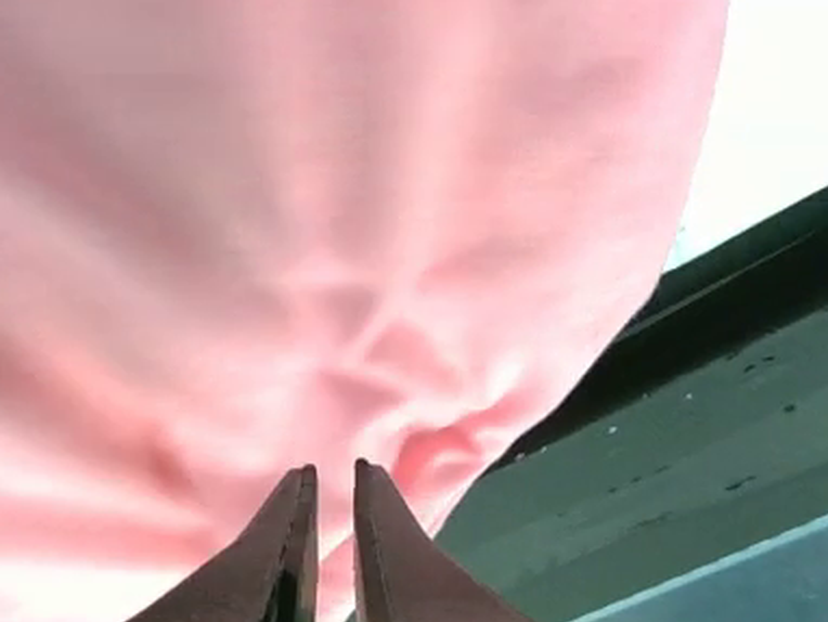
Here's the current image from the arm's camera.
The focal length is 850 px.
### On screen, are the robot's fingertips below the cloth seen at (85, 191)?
Yes.

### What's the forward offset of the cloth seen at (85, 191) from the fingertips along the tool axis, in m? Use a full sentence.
Along the gripper's pointing direction, the cloth seen at (85, 191) lies ahead of the fingertips by 0.030 metres.

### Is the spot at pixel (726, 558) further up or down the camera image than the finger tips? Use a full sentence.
The spot at pixel (726, 558) is further down in the camera image.

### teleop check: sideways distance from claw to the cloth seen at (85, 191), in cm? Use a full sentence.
The lateral offset of the cloth seen at (85, 191) from the gripper fingertips is 4.0 centimetres to the left.

